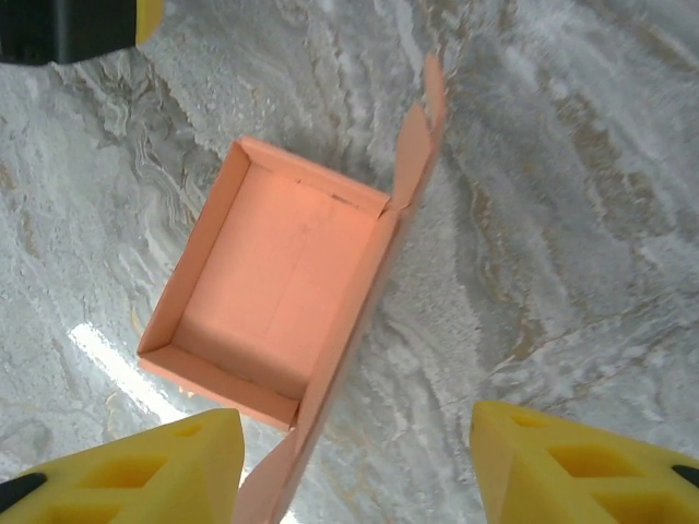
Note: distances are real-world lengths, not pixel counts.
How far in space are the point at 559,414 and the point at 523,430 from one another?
10.03 inches

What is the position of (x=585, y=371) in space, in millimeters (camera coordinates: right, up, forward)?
(163, -76, 294)

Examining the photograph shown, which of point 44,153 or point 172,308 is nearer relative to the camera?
point 172,308

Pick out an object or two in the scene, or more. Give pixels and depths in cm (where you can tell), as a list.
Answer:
- lid [406, 186]
- box [273, 295]: 29.7 cm

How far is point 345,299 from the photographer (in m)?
0.279

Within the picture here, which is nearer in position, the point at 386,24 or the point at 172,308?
the point at 172,308

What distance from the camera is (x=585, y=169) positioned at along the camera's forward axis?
0.305 meters

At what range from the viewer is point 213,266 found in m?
0.298

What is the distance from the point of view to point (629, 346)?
11.61 inches

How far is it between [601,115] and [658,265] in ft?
0.379

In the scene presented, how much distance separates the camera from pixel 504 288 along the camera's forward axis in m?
0.298

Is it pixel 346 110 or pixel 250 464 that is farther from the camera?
pixel 346 110

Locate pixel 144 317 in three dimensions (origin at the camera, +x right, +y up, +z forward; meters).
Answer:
(-0.144, -0.038, 0.297)

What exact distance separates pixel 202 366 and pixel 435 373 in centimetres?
15.8

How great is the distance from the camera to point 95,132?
30.7cm

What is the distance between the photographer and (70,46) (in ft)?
0.607

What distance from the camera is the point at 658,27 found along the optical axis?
31.3cm

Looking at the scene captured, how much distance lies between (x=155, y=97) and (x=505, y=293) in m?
0.288
